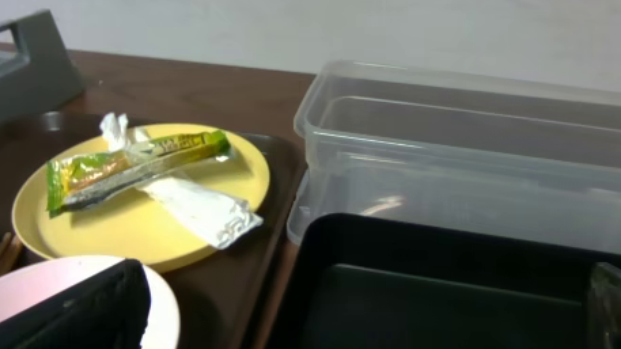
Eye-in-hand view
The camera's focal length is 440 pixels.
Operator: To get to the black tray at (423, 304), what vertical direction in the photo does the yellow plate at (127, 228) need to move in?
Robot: down
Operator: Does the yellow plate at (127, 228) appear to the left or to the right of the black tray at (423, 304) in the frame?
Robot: left
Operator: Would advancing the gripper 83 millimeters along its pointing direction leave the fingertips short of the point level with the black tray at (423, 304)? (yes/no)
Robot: yes
